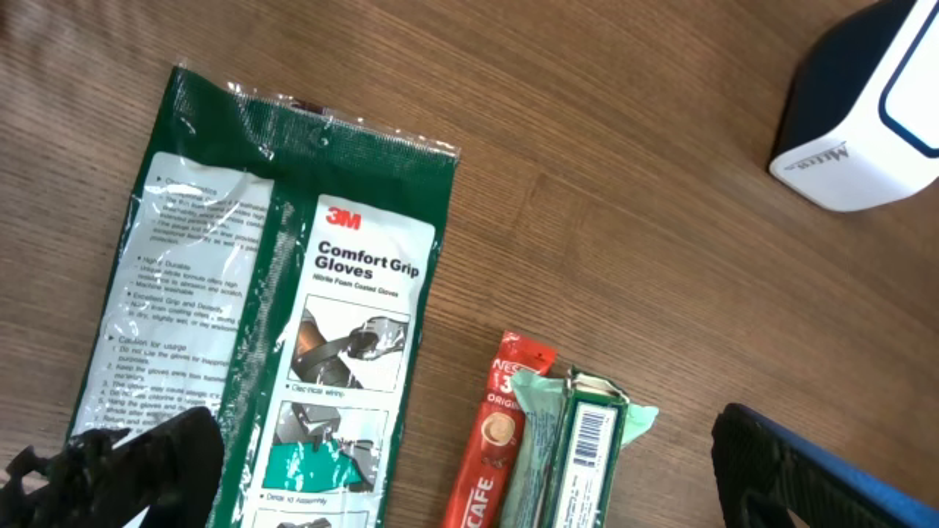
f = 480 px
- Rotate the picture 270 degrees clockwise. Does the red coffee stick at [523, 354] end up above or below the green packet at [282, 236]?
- Above.
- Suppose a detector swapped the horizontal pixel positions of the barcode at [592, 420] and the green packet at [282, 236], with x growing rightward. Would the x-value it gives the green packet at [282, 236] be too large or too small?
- Too large.
